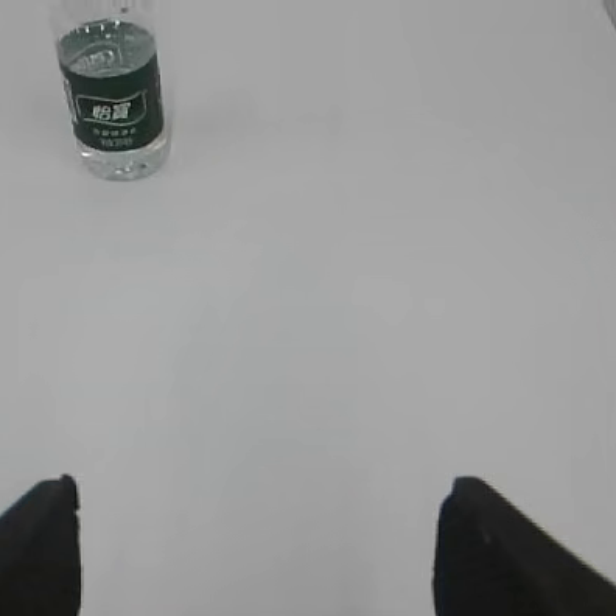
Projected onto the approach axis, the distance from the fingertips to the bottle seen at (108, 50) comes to 381 millimetres.
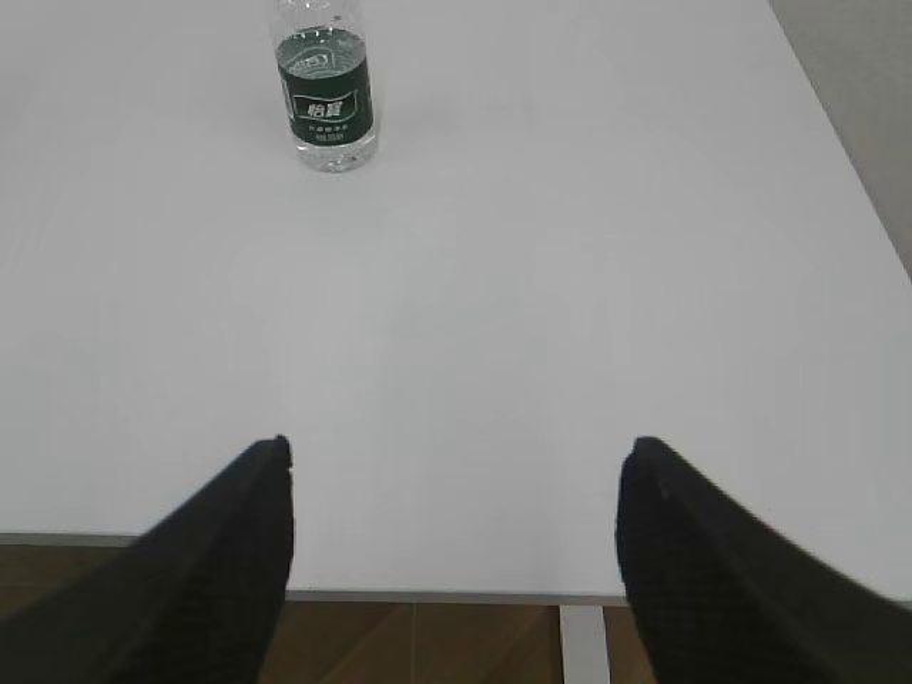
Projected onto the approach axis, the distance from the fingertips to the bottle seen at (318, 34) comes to 379 millimetres.
